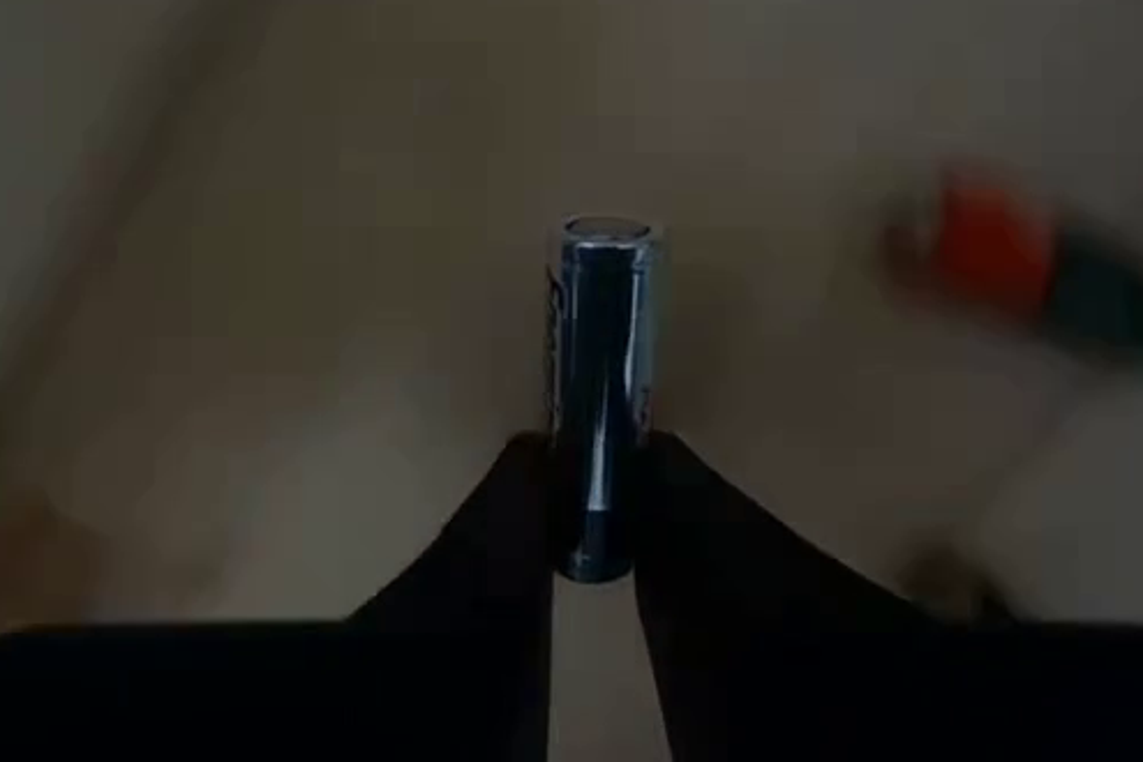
Operator: what depth is the silver-grey battery at (608, 245) at
Report lengths in m.
Robot: I'd estimate 0.082 meters.
Operator: Tell me how wide the silver-grey battery at (608, 245) is. Report lengths in m.
Robot: I'd estimate 0.013 meters.
Operator: How far does the silver-grey battery at (608, 245) extend at its longest, in m?
Robot: About 0.045 meters, I think.
